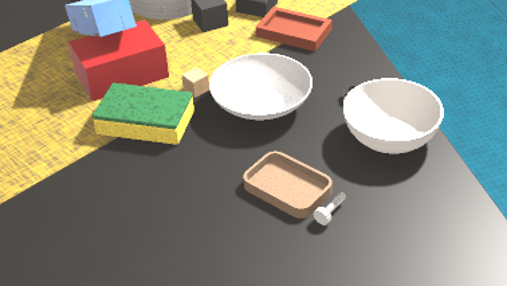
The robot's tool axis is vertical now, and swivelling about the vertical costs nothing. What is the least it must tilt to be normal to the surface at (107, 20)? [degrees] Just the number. 62
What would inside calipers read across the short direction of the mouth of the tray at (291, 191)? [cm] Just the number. 5
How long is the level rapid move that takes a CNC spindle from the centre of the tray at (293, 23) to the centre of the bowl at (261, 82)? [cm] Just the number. 16
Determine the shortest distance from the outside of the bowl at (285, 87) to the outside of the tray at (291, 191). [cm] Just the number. 5
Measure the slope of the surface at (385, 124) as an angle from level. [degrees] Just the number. 3
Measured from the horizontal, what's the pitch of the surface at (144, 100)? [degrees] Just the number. 0
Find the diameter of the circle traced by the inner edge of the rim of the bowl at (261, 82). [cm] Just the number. 12
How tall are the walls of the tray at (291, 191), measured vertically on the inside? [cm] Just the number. 1
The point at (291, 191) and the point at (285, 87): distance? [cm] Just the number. 18
